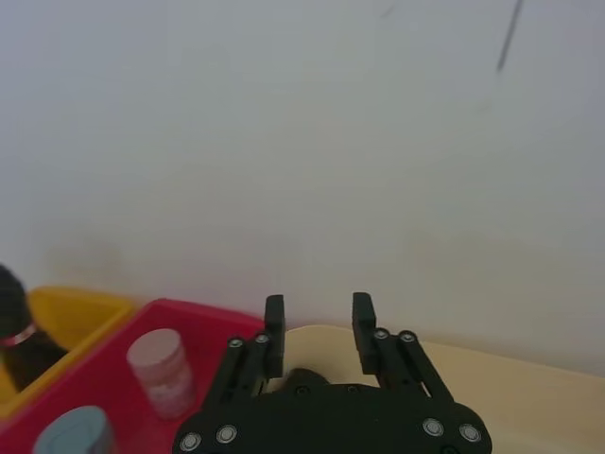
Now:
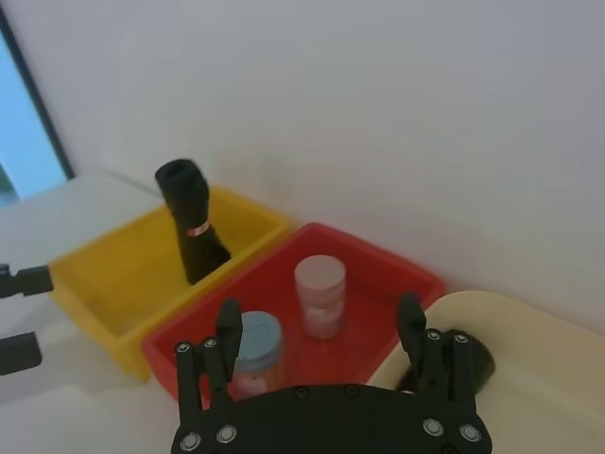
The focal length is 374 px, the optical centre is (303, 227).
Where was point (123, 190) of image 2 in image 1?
out of view
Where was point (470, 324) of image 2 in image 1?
[309, 359]
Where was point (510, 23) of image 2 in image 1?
[252, 98]
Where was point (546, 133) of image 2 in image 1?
[308, 179]
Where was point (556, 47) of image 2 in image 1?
[289, 113]
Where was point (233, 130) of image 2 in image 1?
[57, 225]
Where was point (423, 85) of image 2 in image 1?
[208, 156]
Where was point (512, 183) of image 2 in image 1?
[301, 225]
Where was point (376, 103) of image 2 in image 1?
[176, 177]
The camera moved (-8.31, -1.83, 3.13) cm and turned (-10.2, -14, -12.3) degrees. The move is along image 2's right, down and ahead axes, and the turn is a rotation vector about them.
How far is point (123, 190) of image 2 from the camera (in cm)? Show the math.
Same point in image 1: out of view, so can't triangulate
Depth by eye ≈ 68.7 cm
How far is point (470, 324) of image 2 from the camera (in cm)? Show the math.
Same point in image 1: (309, 359)
Lens distortion: small
Without the rotation = (309, 359) rotated by (10.2, 14, 12.3) degrees = (379, 298)
Parallax in x = 379 − 470 = -91 px
Pixels from centre = 379 − 303 = 76 px
Depth = (focal length × move right − pixels from centre × move ahead) / parallax = (374 × (-8.31) − 76 × 3.13) / (-91) = (-3107.94 − 237.88) / (-91) = -3345.82 / (-91) = 36.8 cm
